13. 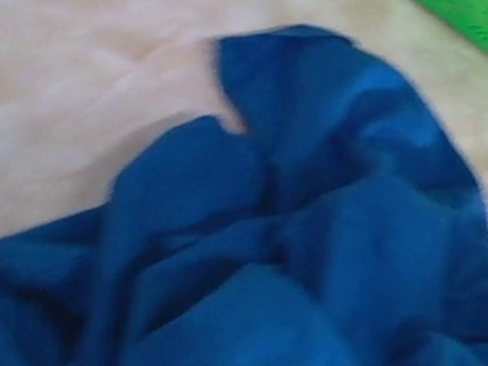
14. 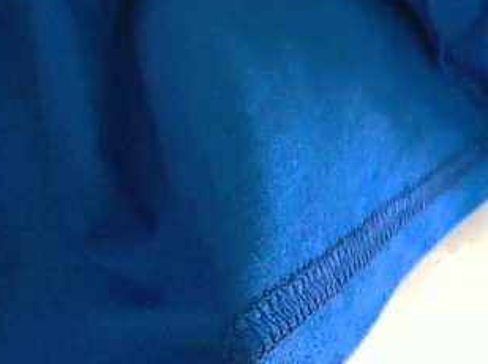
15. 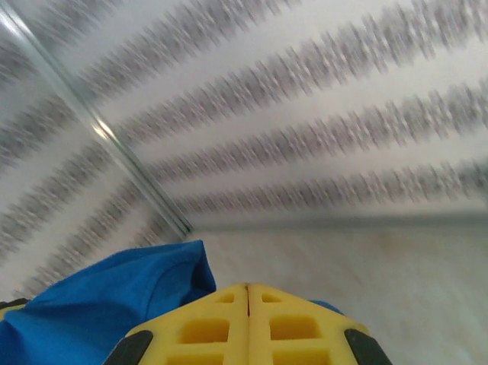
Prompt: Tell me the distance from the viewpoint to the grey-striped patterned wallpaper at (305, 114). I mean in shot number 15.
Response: 541 mm

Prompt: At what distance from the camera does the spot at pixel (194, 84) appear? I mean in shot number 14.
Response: 163 mm

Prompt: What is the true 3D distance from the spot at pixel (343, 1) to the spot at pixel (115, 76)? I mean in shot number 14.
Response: 74 mm

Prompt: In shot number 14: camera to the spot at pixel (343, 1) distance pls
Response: 194 mm

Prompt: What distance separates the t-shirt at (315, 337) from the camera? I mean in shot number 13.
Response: 238 mm

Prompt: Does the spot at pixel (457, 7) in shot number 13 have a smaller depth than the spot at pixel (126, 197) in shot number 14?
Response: No

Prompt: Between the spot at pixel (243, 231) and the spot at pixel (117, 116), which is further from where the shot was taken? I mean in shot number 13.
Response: The spot at pixel (117, 116)

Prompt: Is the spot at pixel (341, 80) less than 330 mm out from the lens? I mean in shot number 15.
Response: No

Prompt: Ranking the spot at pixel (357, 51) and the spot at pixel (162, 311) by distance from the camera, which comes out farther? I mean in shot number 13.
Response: The spot at pixel (357, 51)

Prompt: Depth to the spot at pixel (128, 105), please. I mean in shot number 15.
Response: 710 mm

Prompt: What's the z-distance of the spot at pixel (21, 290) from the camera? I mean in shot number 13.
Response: 289 mm

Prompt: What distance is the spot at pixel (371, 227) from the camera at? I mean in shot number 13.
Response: 285 mm

